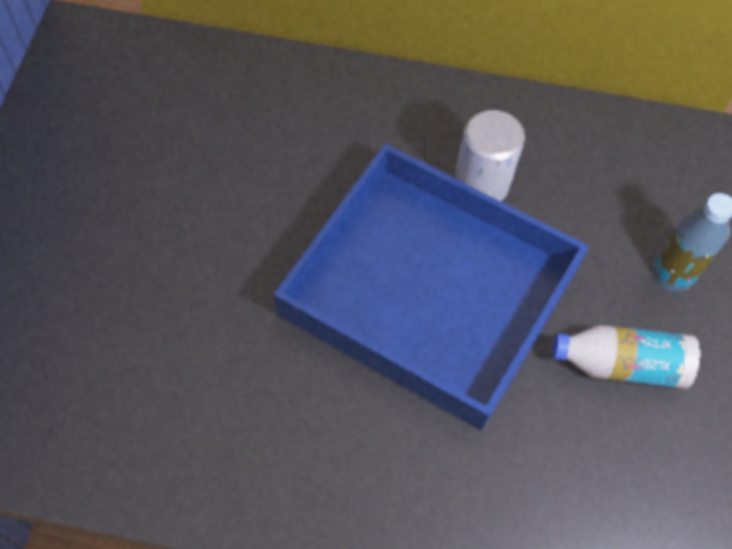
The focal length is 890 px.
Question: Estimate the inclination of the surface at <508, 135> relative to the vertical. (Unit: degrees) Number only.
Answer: 89

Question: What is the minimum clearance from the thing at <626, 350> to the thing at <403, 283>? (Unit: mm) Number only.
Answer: 19

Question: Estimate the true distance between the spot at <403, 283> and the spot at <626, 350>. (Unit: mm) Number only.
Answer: 279

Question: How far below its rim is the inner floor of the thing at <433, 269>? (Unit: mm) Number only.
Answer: 44

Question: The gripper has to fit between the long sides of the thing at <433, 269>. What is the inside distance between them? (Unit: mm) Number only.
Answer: 245

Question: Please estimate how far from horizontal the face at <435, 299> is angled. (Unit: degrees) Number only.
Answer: 0

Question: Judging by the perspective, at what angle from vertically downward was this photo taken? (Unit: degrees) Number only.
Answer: 30

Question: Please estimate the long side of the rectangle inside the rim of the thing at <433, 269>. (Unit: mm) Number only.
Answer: 274

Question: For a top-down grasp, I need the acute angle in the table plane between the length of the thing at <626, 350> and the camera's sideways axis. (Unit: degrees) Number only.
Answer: 6

